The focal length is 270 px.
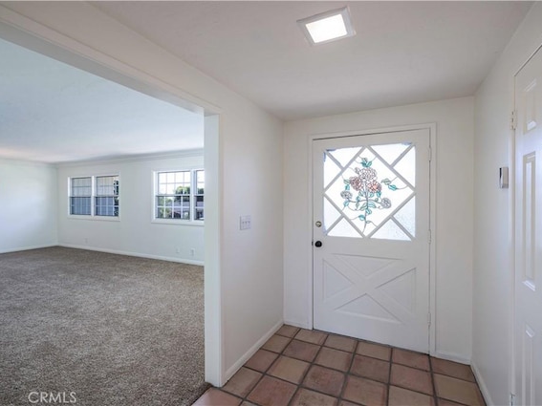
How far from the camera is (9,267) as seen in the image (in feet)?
18.7

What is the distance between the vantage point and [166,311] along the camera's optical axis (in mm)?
3489

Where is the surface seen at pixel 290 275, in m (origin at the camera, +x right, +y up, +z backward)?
(0.22, -0.83, -3.14)

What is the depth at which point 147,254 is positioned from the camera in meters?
6.57

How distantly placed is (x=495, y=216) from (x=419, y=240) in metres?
0.86

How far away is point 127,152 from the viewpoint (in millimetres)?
6014

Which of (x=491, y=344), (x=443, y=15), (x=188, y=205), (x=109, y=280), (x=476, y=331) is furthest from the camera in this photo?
(x=188, y=205)

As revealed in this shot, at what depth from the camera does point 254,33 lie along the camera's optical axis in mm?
1492

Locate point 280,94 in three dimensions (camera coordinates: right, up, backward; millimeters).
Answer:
(83, 928, -2339)

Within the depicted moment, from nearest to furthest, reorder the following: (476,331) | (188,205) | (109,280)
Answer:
1. (476,331)
2. (109,280)
3. (188,205)

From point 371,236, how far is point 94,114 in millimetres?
3520

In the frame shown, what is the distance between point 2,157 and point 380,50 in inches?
347

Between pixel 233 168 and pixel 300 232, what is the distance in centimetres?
119

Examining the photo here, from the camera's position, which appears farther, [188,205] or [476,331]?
[188,205]

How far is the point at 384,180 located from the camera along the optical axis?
2700 mm

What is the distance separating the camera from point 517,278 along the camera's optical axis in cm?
141

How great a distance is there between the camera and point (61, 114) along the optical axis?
336 cm

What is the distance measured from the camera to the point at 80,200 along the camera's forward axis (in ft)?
25.7

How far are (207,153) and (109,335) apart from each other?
2.23 m

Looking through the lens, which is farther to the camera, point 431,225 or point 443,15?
point 431,225

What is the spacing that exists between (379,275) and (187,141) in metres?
3.92

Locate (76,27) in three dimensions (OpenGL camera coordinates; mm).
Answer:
(-865, 785, -1234)

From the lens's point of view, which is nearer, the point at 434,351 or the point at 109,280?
the point at 434,351
